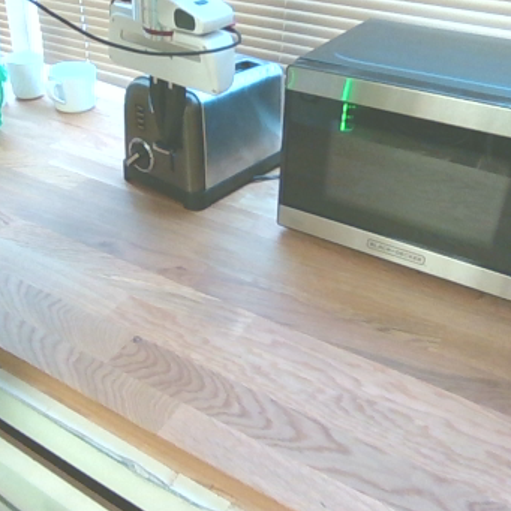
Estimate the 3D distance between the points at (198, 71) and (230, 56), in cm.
4.4
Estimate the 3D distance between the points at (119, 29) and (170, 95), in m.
0.11
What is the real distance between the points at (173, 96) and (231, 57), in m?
0.11
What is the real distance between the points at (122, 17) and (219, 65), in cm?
16.7
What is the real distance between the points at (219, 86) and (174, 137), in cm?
13.6
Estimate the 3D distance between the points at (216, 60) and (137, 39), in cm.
14.0
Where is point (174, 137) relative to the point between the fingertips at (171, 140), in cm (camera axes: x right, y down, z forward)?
0.5, -0.3, -1.4
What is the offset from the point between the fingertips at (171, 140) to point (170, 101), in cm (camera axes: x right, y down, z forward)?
0.2, -4.8, -4.6
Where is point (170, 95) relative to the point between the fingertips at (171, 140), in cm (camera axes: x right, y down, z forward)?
0.2, -5.5, -5.1
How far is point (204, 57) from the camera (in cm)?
72.4
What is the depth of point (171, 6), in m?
0.70
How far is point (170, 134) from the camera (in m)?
0.83
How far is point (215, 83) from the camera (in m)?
0.73
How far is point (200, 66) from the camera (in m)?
0.73
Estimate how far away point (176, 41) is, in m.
0.75
